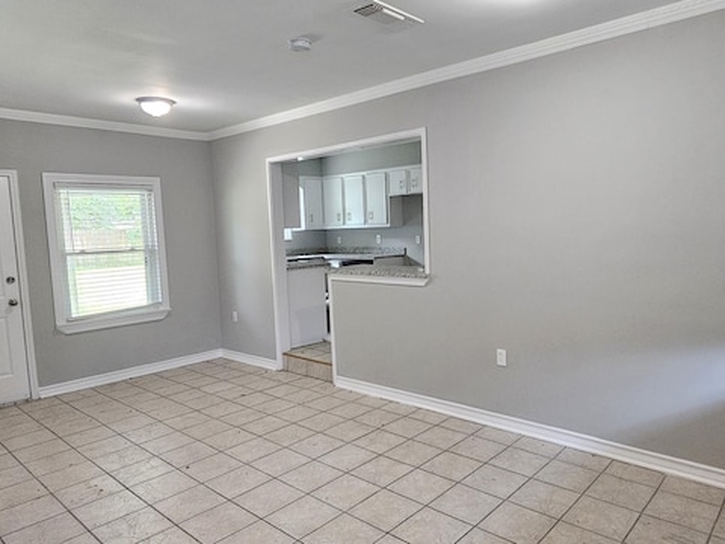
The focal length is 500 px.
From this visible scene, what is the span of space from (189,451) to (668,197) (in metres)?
3.30

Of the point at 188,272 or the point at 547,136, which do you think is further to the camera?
the point at 188,272

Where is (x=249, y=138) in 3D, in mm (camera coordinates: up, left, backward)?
(1360, 1127, -5222)

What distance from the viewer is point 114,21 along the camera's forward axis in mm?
2663

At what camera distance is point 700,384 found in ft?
8.20

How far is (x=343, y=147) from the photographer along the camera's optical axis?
4.29 meters

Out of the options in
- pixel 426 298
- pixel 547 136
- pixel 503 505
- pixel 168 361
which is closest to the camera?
pixel 503 505

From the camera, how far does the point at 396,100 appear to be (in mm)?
3806

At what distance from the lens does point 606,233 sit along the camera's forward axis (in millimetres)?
2779

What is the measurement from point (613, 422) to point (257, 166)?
13.0 ft

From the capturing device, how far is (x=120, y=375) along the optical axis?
17.1 feet

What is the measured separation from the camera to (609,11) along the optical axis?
2496 mm

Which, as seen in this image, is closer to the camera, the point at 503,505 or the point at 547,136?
the point at 503,505

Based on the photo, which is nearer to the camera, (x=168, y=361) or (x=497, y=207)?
(x=497, y=207)

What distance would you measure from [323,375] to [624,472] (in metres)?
2.78

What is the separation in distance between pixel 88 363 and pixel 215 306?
1.35 metres

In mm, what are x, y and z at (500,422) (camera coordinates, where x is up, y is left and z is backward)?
(-1045, -965, -3398)

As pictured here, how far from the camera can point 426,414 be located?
12.3ft

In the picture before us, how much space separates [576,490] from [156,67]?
141 inches

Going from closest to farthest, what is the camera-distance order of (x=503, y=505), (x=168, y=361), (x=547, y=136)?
(x=503, y=505) → (x=547, y=136) → (x=168, y=361)

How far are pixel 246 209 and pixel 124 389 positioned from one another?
2.08m

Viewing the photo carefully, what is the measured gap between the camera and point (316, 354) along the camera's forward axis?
508cm

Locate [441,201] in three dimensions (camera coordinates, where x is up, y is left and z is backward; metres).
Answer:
(0.51, -0.58, -3.60)
